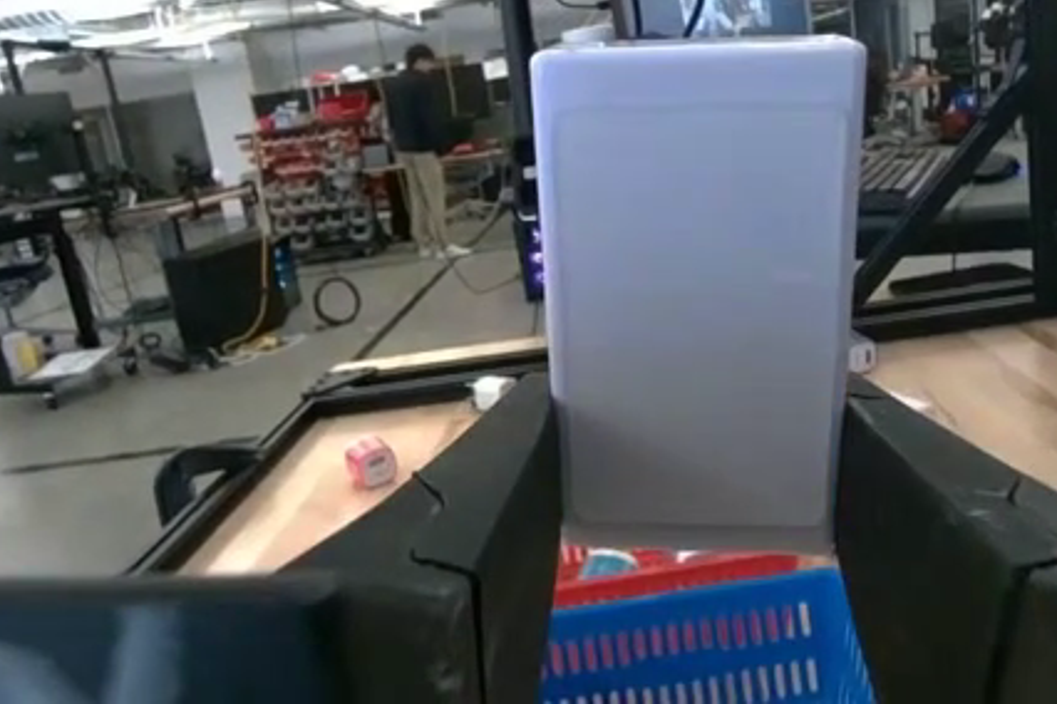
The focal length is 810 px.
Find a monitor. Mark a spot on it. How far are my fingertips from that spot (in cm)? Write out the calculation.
Where the fingertips would meet: pixel (694, 405), depth: about 11.0 cm
Monitor: pixel (3, 135), depth: about 327.3 cm
Forward = object depth - fingertip depth = 327.3 - 11.0 = 316.3 cm
Right of the fingertips: about -255.0 cm
Down from the fingertips: about -55.6 cm
Total distance = sqrt(forward^2 + right^2 + down^2) = sqrt(316.3^2 + (-255.0)^2 + (-55.6)^2) = 410.1 cm
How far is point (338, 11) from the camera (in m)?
4.982
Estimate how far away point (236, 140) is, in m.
4.914
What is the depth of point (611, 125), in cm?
8.9
